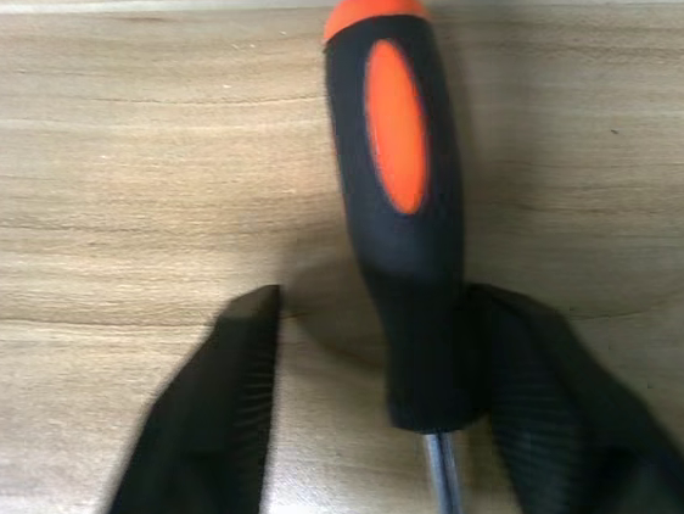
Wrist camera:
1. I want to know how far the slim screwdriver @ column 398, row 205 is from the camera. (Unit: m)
0.086 metres.
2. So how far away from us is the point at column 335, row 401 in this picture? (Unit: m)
0.098 metres.
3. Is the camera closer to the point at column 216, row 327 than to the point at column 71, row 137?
Yes.
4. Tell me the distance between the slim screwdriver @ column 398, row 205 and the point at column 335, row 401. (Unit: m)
0.042 metres.
